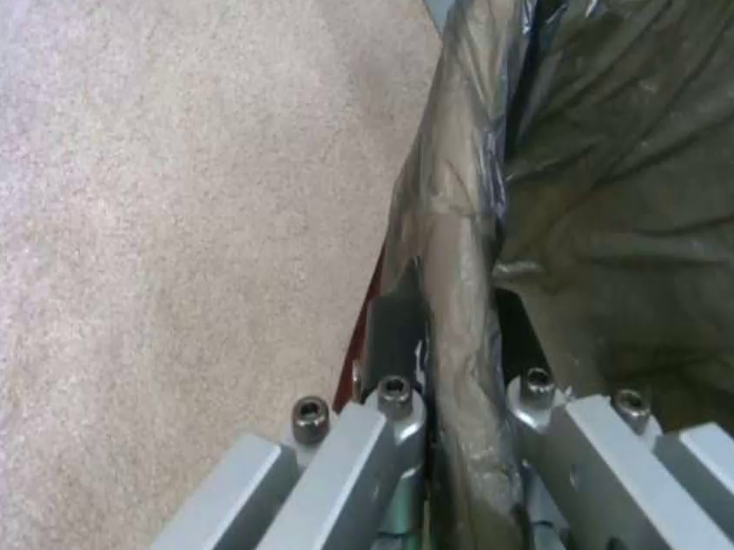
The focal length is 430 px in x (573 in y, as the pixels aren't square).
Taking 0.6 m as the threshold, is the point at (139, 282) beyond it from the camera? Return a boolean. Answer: false
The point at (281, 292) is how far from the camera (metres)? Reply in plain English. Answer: Around 0.296 m.
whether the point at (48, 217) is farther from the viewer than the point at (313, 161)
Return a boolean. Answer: false
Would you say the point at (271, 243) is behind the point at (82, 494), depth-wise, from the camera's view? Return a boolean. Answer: true
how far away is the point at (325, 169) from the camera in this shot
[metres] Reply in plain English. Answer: I'd say 0.335 m.
